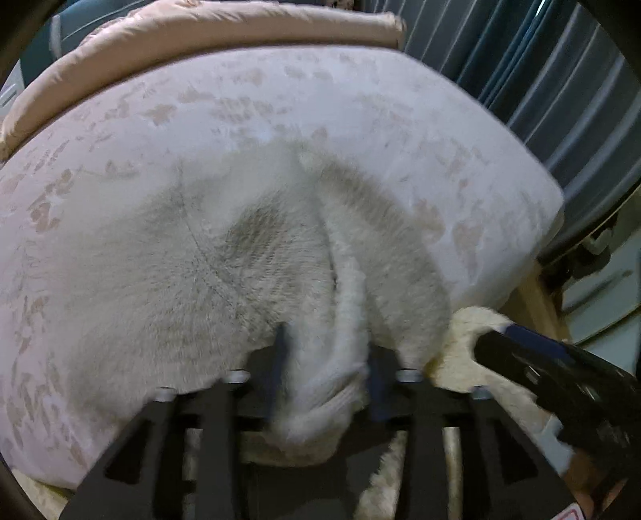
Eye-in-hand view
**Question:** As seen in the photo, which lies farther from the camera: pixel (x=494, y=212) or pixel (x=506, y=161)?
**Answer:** pixel (x=506, y=161)

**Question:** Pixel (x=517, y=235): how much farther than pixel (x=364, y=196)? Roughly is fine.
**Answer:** 12 cm

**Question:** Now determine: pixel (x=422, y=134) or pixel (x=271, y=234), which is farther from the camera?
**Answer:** pixel (x=422, y=134)

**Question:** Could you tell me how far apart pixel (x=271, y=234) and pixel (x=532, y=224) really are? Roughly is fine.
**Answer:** 47 cm

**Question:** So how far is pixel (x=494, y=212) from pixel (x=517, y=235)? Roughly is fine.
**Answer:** 6 cm

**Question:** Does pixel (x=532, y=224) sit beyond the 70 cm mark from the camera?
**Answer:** no

